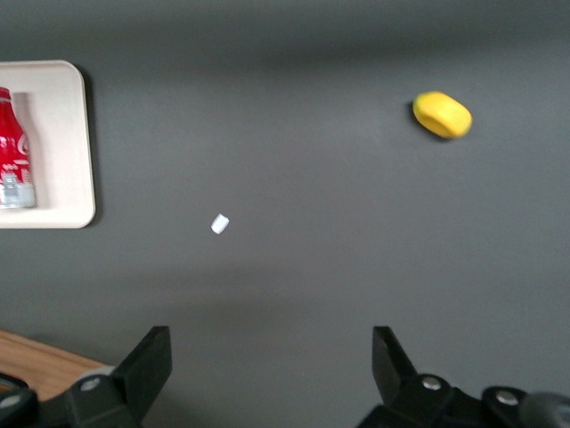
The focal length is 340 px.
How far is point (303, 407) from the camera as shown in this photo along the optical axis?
59.3cm

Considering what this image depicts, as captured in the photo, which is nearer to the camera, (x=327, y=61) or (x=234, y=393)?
(x=327, y=61)

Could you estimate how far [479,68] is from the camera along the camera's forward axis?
1.709 ft

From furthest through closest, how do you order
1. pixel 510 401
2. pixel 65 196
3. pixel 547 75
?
pixel 65 196, pixel 547 75, pixel 510 401

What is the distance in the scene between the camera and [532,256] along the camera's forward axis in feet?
1.78

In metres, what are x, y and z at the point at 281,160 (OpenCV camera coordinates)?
(-0.012, -0.087, 0.556)

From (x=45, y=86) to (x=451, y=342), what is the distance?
0.80 metres

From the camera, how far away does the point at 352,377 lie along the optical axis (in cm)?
58.2

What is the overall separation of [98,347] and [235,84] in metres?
0.51

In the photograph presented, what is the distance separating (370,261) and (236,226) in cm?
22.7

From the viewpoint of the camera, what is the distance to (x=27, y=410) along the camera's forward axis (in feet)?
0.29

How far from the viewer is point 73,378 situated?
0.54 meters

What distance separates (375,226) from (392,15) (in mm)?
327

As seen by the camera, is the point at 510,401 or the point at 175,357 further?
the point at 175,357

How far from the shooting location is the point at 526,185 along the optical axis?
20.99 inches

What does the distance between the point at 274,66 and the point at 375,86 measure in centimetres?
16.1

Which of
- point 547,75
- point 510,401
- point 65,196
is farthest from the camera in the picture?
point 65,196

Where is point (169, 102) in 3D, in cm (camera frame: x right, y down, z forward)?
(-19.4, -18.2, 55.7)

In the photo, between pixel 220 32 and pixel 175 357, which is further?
pixel 175 357

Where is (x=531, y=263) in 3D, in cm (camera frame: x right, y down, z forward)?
(38.8, 7.8, 54.5)

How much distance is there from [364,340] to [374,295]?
3.11 inches

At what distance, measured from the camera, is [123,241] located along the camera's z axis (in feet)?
1.91

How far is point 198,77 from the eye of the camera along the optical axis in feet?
1.80
